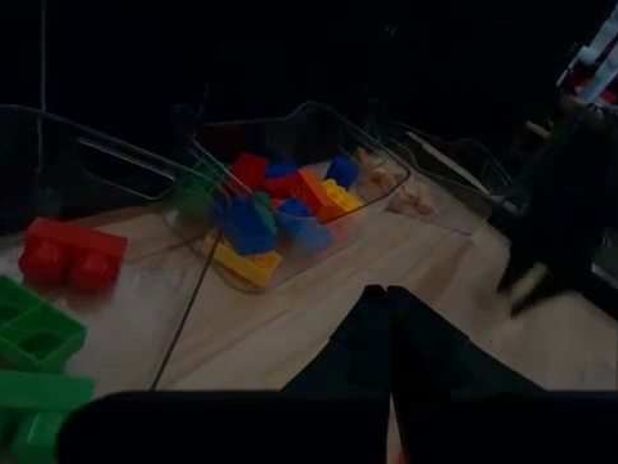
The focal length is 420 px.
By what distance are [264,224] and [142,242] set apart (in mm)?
116

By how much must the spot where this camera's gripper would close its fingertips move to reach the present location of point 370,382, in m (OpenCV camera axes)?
(-0.012, 0.001, -0.049)

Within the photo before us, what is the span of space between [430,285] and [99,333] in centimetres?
38.7

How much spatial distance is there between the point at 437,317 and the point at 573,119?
3061 millimetres

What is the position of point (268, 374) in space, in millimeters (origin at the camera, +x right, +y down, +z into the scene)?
(-33, 118, 350)

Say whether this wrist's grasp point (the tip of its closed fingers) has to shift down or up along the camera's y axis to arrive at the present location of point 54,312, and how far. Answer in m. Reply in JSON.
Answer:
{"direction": "down", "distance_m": 0.030}

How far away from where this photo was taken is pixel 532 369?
0.488 metres

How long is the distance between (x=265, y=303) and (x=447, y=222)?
1.361 feet

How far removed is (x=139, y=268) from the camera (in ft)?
1.267

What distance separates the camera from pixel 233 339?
1.198 feet

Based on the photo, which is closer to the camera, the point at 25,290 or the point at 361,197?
the point at 25,290

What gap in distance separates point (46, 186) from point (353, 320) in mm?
366

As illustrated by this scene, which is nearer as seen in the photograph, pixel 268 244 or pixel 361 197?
pixel 268 244

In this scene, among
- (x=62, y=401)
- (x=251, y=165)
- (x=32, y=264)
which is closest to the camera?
(x=62, y=401)

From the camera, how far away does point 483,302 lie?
56.4cm

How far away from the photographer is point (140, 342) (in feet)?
1.091

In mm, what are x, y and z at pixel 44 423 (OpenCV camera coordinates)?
(-144, 105, 240)

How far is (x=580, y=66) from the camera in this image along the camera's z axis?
2577 millimetres

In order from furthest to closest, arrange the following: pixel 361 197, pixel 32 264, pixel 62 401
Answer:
1. pixel 361 197
2. pixel 32 264
3. pixel 62 401

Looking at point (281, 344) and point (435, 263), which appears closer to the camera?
point (281, 344)

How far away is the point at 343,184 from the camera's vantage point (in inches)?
21.66

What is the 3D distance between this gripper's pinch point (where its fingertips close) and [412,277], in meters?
0.452

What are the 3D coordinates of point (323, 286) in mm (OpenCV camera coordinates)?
(17, 61, 462)

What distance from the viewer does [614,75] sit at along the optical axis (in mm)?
2438

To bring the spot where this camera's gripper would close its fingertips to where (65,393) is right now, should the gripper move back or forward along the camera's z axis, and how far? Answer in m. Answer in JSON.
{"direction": "forward", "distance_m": 0.142}

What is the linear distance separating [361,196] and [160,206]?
30.7cm

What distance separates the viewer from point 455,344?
70mm
